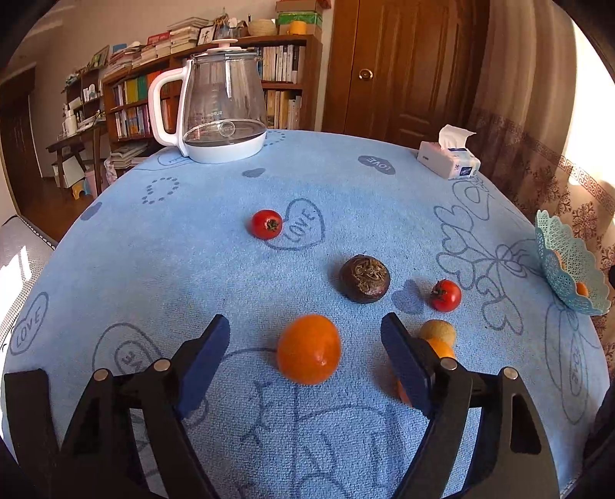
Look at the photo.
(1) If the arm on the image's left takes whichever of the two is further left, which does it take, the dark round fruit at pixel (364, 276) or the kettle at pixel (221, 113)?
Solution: The kettle
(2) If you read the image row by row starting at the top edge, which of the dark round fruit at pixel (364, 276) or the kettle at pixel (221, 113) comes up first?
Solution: The kettle
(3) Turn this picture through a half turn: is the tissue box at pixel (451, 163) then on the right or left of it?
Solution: Left
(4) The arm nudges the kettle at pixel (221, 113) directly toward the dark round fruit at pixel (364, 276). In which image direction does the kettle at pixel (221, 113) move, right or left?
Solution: Right
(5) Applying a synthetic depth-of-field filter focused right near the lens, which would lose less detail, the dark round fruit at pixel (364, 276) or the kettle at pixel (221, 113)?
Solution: The dark round fruit
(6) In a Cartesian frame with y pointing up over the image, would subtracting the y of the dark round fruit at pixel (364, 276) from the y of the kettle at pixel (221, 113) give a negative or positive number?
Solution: Positive
